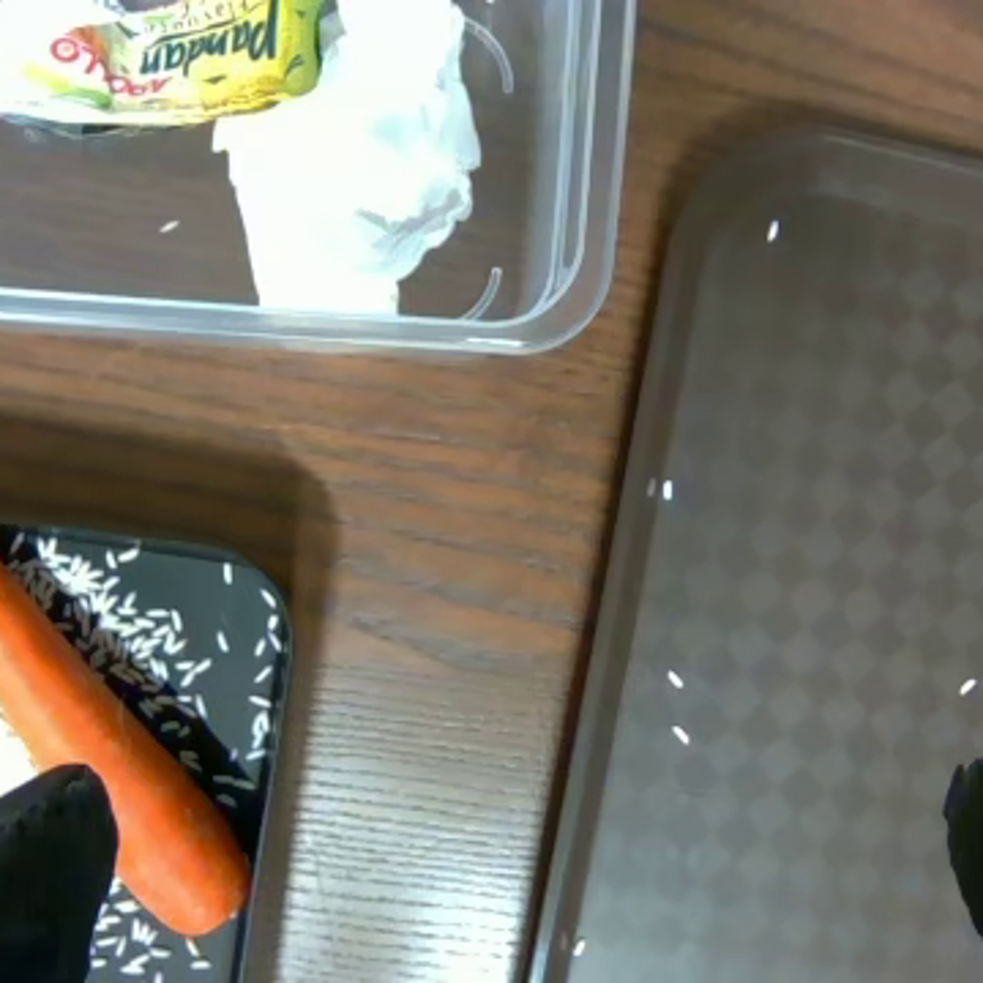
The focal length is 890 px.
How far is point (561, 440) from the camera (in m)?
0.280
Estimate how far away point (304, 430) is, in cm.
27.2
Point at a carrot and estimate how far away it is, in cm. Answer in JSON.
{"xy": [178, 864], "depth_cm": 24.6}
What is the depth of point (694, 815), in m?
0.284
